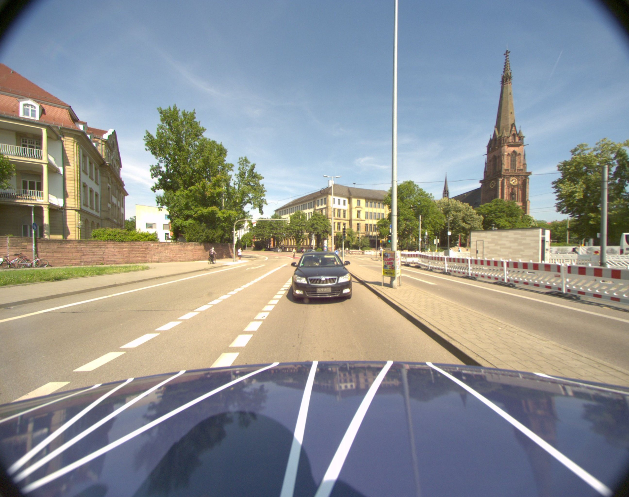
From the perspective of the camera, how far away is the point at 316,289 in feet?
19.4

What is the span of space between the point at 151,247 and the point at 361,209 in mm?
65288

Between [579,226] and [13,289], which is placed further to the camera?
[579,226]

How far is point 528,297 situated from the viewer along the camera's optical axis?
7.72 metres

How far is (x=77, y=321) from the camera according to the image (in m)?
5.53

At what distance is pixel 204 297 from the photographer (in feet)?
26.3

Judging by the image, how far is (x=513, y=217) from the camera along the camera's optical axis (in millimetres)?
71024

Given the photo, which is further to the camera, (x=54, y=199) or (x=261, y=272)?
(x=54, y=199)

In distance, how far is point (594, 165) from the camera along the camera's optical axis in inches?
1598

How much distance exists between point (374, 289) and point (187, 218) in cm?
3414

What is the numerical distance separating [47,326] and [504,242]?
71.1ft

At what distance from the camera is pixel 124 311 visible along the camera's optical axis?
20.8 ft

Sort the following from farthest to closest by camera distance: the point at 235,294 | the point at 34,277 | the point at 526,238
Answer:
the point at 526,238 → the point at 34,277 → the point at 235,294

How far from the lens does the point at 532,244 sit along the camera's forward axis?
1389 cm

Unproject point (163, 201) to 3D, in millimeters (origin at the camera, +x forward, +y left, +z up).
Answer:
(31293, 21628, 6942)

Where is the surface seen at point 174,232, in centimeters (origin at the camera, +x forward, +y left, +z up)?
(5296, 3378, 433)

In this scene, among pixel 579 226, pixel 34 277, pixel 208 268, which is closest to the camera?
pixel 34 277

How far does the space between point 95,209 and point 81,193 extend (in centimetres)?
692

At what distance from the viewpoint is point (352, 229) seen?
231 feet

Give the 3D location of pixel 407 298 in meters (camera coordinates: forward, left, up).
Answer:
(6.54, -2.71, -1.40)

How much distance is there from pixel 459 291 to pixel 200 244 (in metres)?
28.0

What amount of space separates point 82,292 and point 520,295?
16.5 meters

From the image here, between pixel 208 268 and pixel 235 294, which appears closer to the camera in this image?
pixel 235 294
